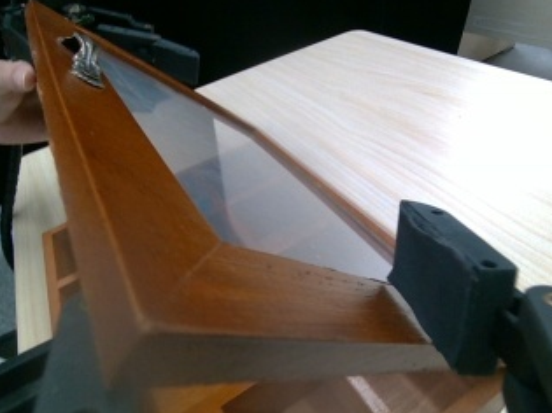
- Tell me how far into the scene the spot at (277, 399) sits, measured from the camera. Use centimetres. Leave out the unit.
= 20.3
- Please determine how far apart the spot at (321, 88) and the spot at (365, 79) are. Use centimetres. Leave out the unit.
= 6.3
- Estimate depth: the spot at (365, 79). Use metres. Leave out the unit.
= 0.533
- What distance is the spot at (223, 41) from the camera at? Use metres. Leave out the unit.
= 1.090
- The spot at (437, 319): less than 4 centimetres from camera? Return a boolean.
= False
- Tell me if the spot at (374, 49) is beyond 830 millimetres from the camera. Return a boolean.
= False
